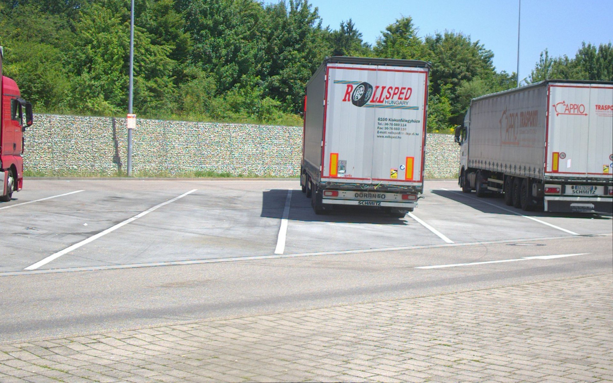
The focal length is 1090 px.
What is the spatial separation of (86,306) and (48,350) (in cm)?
369

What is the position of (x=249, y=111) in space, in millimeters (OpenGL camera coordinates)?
(-2848, 3934, -56860)

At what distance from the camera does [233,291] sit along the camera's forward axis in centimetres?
1306

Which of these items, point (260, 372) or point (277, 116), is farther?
point (277, 116)

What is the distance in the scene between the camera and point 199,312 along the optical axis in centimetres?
1092

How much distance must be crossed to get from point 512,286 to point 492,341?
4.99m

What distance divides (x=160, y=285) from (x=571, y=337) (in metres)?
5.99

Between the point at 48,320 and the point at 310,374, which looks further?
the point at 48,320

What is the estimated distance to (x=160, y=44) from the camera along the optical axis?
177 ft

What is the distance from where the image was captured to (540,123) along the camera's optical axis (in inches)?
1340

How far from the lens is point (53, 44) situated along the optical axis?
50.0 metres

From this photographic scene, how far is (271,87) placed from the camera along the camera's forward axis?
2303 inches

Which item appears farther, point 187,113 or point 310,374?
point 187,113

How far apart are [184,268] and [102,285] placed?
2746mm

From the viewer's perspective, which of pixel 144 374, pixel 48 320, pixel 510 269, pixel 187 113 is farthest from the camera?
pixel 187 113

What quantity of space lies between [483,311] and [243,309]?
247cm

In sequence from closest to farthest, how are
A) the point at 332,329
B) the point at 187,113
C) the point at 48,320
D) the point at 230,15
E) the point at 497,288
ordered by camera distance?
the point at 332,329, the point at 48,320, the point at 497,288, the point at 187,113, the point at 230,15

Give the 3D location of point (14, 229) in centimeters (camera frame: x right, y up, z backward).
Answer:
(-564, -82, -2125)

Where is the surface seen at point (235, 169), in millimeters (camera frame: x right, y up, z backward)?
(-3337, 866, -52608)

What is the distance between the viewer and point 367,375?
292 inches

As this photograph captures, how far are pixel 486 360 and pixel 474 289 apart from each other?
5.48 metres

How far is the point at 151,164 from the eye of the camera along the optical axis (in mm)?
49127

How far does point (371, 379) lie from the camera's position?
7271 mm
